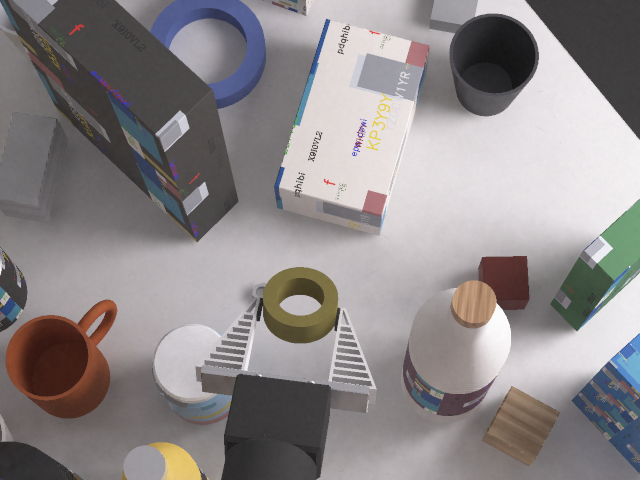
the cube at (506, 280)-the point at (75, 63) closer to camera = the point at (75, 63)
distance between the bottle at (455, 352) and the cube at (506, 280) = 0.2 metres
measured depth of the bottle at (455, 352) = 1.1 metres
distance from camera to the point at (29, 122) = 1.3 metres
